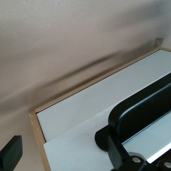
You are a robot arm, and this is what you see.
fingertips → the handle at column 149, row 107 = 9.7 centimeters.
